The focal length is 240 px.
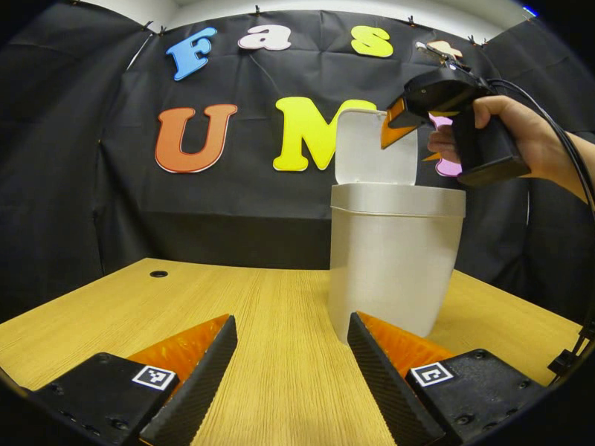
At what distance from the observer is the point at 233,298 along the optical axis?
0.464 meters

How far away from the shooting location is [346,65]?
0.686 metres

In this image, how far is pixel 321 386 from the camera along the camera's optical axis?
8.65 inches

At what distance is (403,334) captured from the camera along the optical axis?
0.112 metres

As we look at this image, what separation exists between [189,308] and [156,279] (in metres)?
0.189

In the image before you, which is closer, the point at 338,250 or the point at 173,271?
the point at 338,250

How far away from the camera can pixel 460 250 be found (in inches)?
27.67

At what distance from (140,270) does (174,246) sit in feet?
0.498

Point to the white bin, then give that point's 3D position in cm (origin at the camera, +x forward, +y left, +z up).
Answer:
[396, 262], at (28.0, -12.6, -5.6)

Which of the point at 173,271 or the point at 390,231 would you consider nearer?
the point at 390,231

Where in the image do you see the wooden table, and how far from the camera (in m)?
(266, 336), 0.332 m

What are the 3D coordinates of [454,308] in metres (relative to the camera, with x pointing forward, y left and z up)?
(0.403, -0.341, -0.210)

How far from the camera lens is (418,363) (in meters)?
0.082

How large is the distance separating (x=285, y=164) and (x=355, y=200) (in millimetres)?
444

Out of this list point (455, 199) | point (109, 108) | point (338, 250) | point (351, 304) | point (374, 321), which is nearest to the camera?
point (374, 321)

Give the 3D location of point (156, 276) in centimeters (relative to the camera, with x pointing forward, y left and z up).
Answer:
(52.1, 36.2, -15.8)

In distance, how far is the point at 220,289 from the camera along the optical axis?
19.87 inches

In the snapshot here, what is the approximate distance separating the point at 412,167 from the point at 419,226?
22.5 centimetres

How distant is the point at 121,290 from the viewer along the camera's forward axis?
15.93 inches
